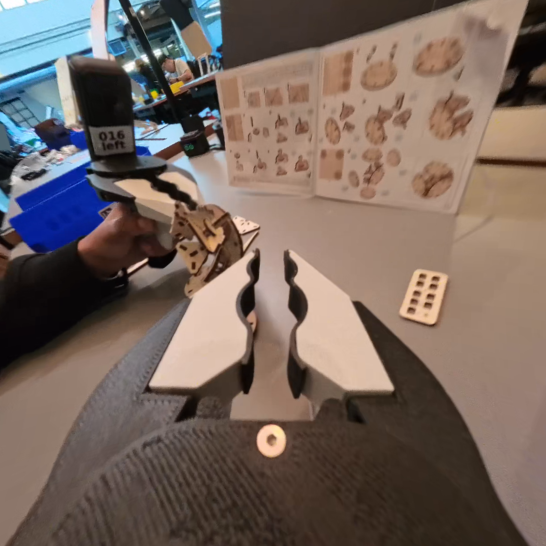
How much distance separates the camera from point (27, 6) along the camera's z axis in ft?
13.46

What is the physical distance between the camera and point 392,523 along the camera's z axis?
0.04 meters

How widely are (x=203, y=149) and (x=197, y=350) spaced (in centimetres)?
78.0

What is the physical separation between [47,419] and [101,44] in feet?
4.64

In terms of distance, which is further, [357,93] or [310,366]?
[357,93]

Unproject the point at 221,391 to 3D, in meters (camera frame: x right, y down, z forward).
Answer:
(-0.015, 0.033, 0.068)

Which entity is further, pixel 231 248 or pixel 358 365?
pixel 231 248

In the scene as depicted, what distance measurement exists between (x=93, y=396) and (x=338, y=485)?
61mm

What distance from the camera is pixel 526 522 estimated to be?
110 mm

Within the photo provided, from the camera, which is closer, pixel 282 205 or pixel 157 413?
pixel 157 413

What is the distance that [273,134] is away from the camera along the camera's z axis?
0.36 m

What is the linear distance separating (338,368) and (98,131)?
307 mm

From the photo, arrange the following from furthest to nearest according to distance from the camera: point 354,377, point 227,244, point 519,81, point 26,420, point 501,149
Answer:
1. point 519,81
2. point 501,149
3. point 26,420
4. point 227,244
5. point 354,377

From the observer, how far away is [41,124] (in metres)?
2.03

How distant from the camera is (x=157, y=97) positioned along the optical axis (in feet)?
12.94

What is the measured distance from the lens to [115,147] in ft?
0.86

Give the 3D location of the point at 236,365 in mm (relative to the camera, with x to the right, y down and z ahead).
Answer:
(-11, 27, 69)

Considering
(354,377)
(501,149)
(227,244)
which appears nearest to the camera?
(354,377)

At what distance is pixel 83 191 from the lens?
463mm

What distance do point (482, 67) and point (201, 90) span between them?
3.17m

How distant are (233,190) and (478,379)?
450mm

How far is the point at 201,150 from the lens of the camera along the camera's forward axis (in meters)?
0.72

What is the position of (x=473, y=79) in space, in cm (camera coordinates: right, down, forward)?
(17.5, -16.9, 21.2)
